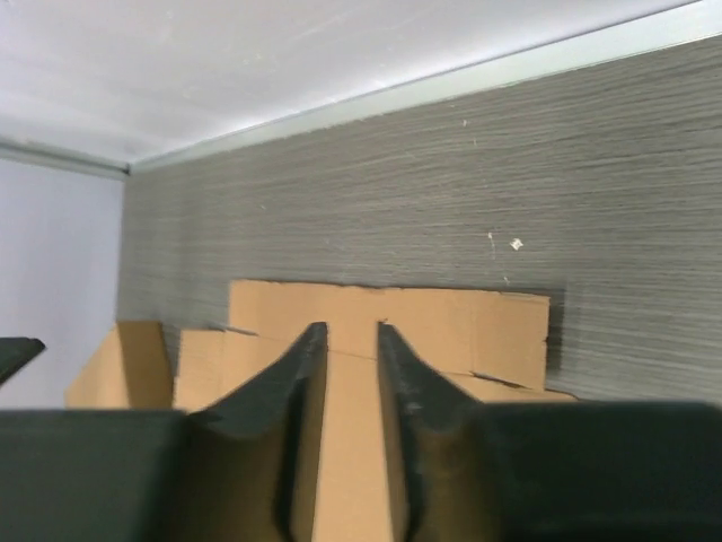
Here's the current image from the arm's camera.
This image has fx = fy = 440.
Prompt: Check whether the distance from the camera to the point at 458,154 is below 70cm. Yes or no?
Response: Yes

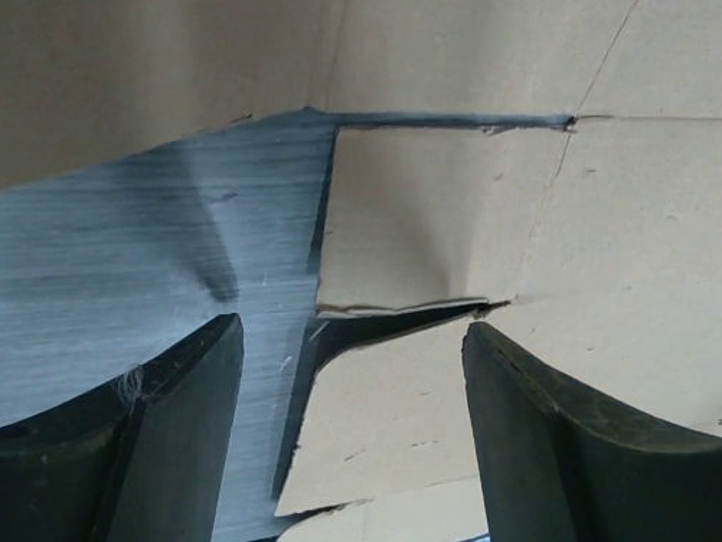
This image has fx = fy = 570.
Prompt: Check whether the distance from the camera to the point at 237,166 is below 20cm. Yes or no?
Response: Yes

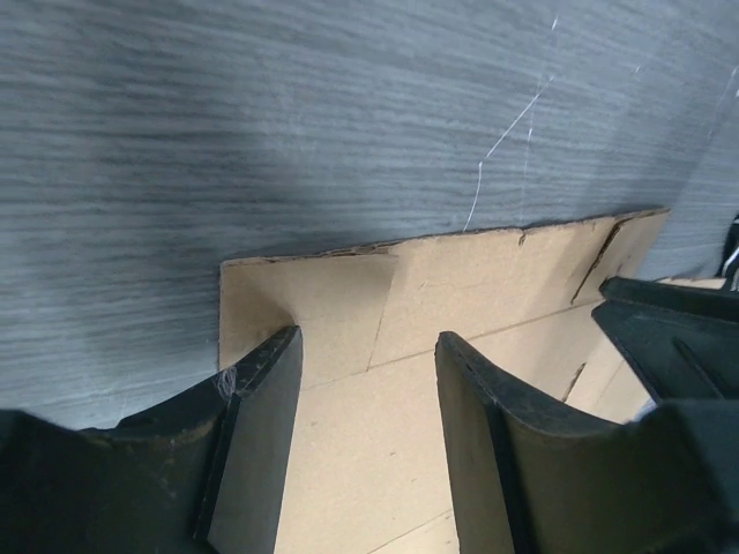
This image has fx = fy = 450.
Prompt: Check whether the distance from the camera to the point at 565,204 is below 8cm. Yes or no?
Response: No

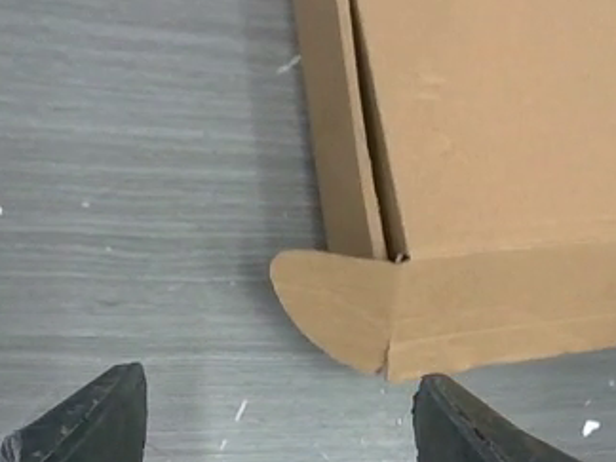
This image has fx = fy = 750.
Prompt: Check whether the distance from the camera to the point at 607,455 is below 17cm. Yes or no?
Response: No

